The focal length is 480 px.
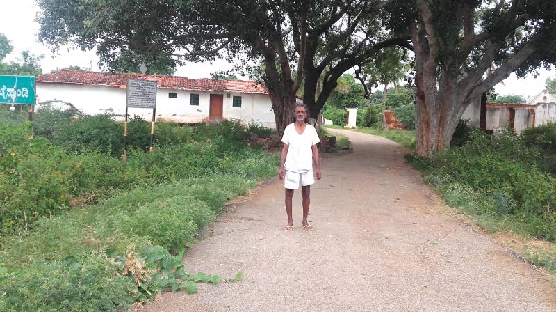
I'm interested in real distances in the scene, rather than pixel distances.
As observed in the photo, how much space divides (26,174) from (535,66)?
16922mm

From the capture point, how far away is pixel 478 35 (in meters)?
14.0

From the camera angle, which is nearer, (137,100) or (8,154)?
(8,154)

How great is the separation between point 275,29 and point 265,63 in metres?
3.04

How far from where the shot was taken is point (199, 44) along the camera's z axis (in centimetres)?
1625

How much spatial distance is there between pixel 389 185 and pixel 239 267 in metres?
6.73

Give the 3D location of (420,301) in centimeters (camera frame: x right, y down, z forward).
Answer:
(125, 127, 419)

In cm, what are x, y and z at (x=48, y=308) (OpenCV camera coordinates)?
(-154, 102, 321)

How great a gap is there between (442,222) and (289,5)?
8785 millimetres

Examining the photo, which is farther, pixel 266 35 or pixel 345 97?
pixel 345 97

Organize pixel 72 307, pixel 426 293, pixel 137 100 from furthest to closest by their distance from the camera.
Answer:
1. pixel 137 100
2. pixel 426 293
3. pixel 72 307

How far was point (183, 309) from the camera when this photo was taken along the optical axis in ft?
12.8

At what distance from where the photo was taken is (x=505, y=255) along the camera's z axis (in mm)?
5590

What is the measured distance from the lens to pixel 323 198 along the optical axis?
9.12 meters

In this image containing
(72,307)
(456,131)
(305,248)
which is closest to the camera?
(72,307)

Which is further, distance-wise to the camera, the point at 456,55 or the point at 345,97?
the point at 345,97

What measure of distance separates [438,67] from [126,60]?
389 inches

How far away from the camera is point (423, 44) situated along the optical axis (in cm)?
1491

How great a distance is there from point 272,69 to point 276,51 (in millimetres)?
660

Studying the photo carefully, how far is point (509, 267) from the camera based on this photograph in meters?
5.19

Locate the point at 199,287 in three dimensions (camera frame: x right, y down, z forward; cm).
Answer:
(-71, 120, 437)

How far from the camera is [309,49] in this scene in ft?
62.7

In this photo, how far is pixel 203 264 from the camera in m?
5.03
